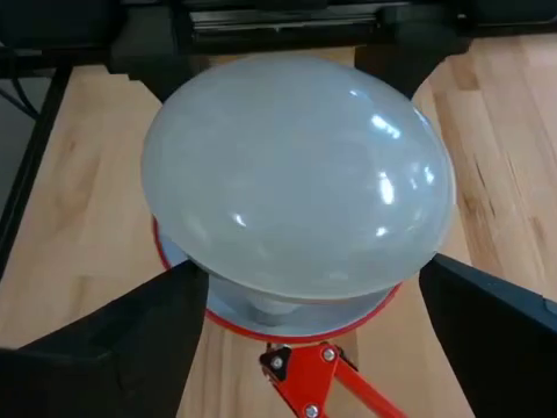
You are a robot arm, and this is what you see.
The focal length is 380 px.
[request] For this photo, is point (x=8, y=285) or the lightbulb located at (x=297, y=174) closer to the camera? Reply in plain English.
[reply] The lightbulb located at (x=297, y=174) is in front.
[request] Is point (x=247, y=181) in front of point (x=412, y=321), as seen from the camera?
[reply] yes
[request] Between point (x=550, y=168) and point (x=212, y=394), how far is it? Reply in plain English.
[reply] About 32.8 centimeters apart.
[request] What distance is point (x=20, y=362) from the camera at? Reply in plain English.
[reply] 4.2 centimeters or so.
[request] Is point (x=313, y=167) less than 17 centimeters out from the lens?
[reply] yes
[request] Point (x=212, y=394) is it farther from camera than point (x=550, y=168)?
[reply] no
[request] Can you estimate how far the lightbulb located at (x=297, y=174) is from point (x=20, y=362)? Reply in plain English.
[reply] Looks like 6.1 centimeters.
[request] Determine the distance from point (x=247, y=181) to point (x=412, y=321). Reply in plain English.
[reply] About 22.9 centimeters.
